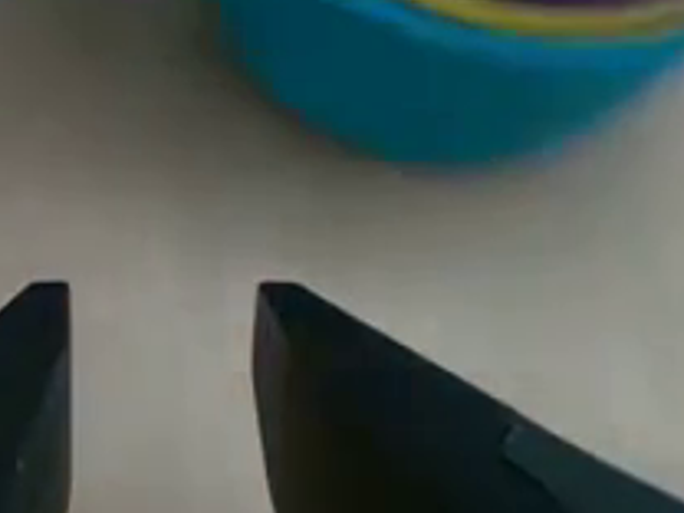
Identify the one closer to the camera: the point at x=475, y=323 or the point at x=8, y=369.
Answer:
The point at x=8, y=369
Please tell me the depth of the point at x=386, y=103 as seen from the camera.
Answer:
0.160 m
Determine the distance from the point at x=498, y=159 to the point at x=386, y=103.
Answer:
0.025 m
Which has the lower depth value, the point at x=498, y=159 or the point at x=465, y=67?
Answer:
The point at x=465, y=67
Tell me how far into the scene the point at x=166, y=409 sits, measured from the camera.
Answer:
0.166 m
What's the camera depth reading for the point at x=613, y=376?
Answer:
0.184 m
Estimate the real-world distance between the point at x=475, y=323 and the point at x=465, y=67.
Answer:
0.052 m
what's the real distance the point at x=613, y=376 to the point at x=166, y=409
Answer:
0.070 m
